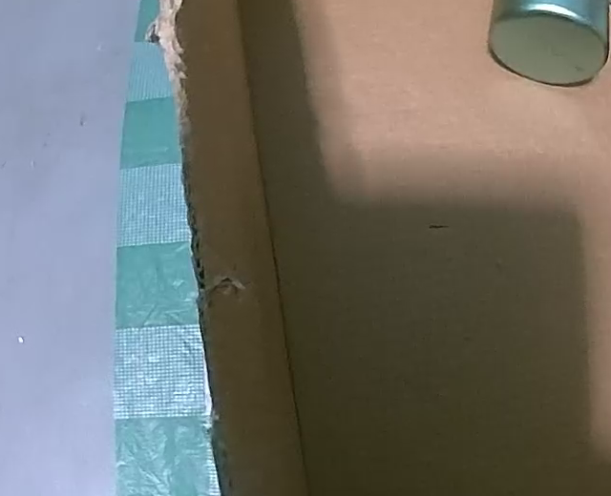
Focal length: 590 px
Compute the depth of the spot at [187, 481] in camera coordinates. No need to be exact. Roughly 17 centimetres.
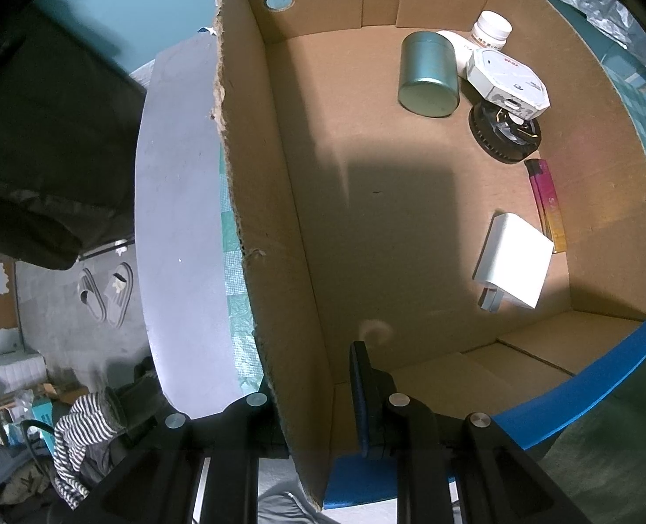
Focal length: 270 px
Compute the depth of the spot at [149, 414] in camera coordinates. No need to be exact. Roughly 61 centimetres.
